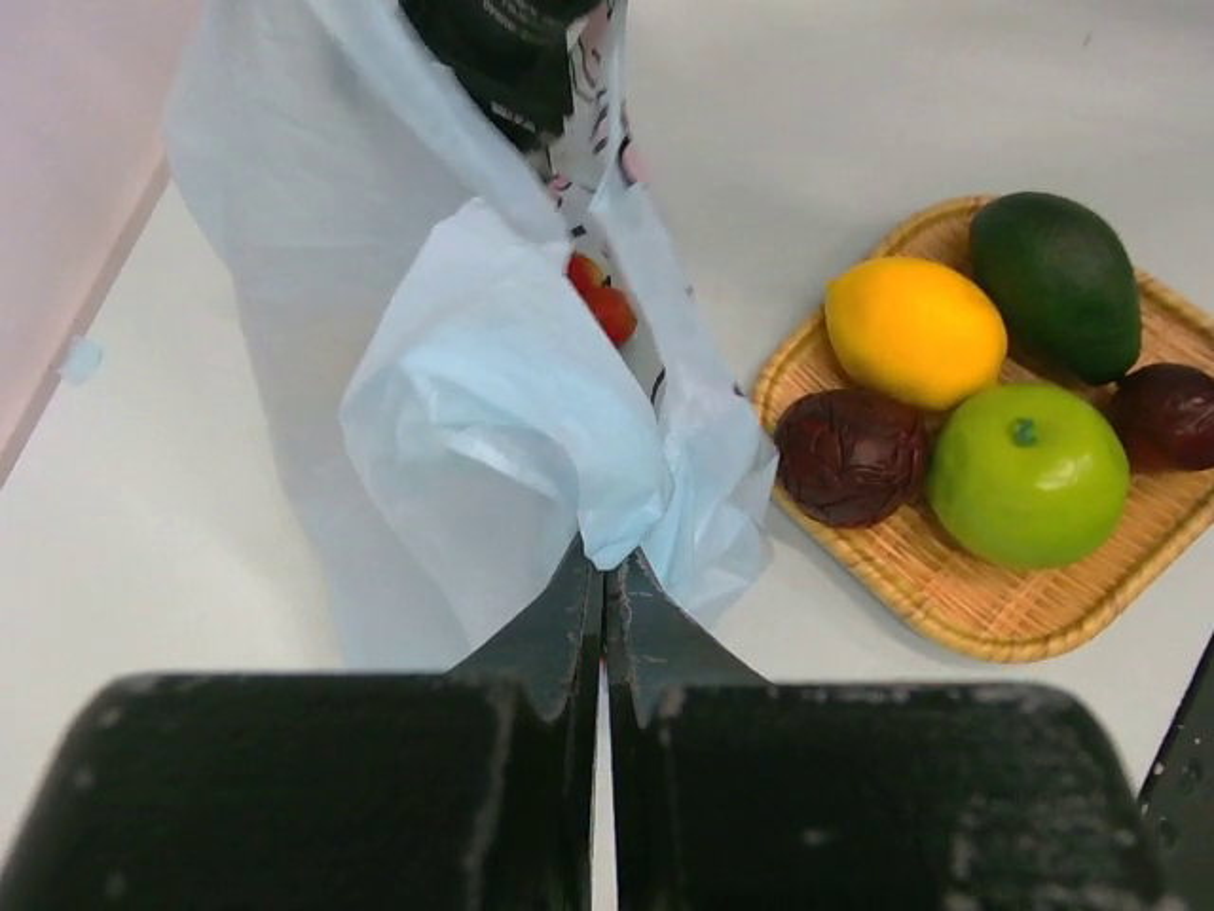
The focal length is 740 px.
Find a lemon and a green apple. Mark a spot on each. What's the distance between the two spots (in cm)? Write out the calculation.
Lemon: pixel (917, 333), depth ≈ 32.8 cm
Green apple: pixel (1030, 465), depth ≈ 29.9 cm
Gap across the image ≈ 6.8 cm
Depth gap = 32.8 - 29.9 = 2.9 cm
Total distance = sqrt(gap across the image^2 + depth gap^2) = sqrt(6.8^2 + 2.9^2) = 7.4 cm
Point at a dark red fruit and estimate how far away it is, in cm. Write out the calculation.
Pixel: (854, 446)
Opposite edges: (851, 390), (851, 526)
Size in pixels = 526 - 390 = 136 px
Real size ≈ 6.2 cm
Distance = focal length * real size / size in pixels = 740 * 6.2 / 136 = 33.7 cm
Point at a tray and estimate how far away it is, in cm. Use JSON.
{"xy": [989, 612], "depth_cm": 34.7}
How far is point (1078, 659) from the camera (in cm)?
34.9
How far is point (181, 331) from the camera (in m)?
0.516
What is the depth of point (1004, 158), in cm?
39.8
